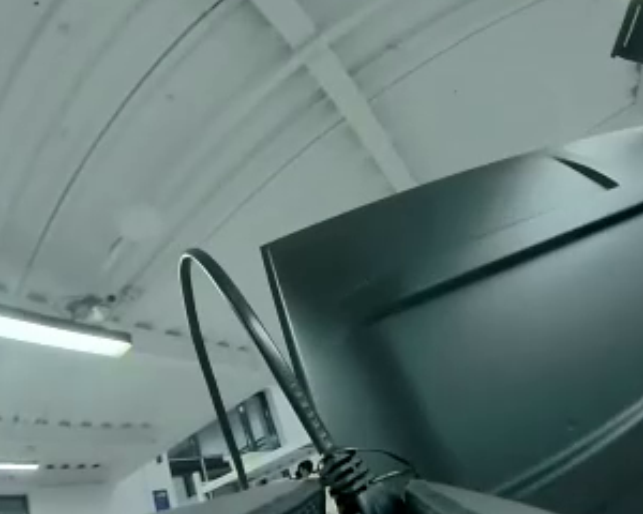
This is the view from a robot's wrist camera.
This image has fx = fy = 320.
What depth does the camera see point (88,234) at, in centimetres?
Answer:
152 cm
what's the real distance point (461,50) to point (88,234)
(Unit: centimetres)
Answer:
200 cm
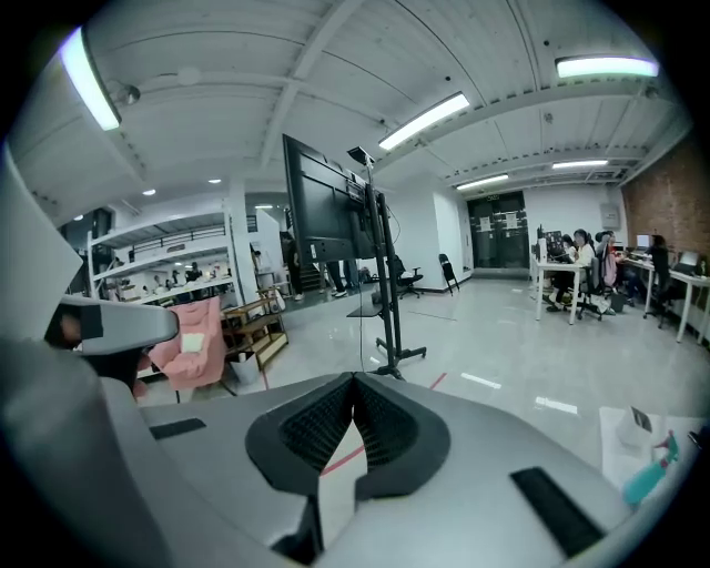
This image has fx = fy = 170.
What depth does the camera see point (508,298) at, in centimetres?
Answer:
262 cm
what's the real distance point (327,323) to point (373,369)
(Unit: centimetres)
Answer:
152 cm
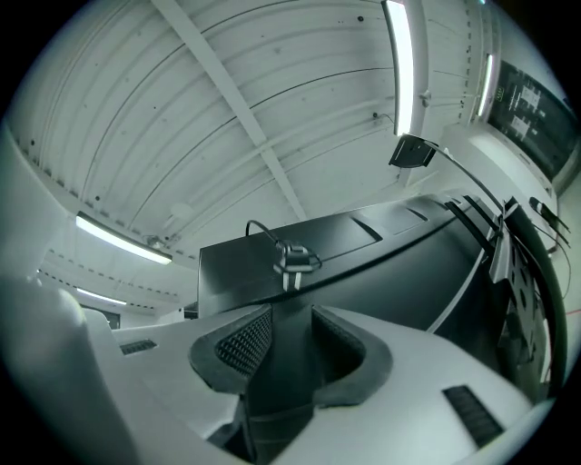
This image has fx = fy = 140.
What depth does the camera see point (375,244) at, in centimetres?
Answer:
18 cm
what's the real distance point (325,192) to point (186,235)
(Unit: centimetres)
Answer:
204 cm
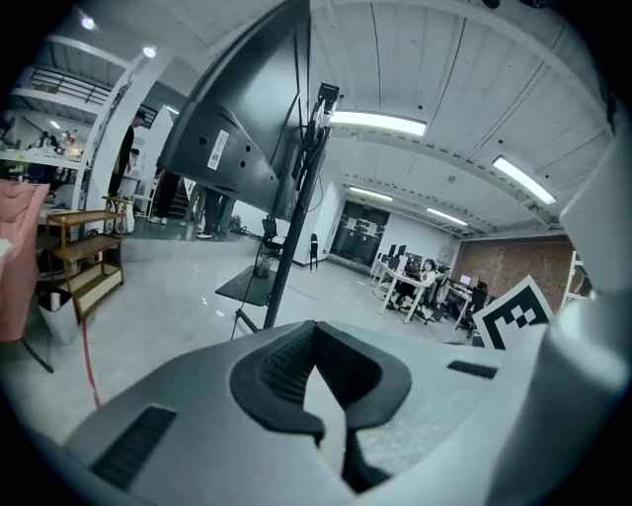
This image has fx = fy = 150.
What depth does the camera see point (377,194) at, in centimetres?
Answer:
366 cm
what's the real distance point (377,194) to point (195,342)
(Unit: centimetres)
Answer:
441 cm
